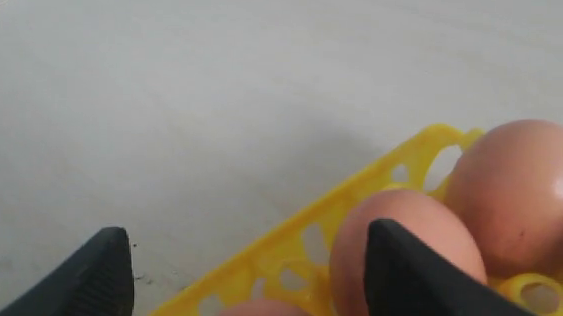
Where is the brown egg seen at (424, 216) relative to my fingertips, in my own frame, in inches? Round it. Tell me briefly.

Move 2 inches right, 0 inches up and 1 inch forward.

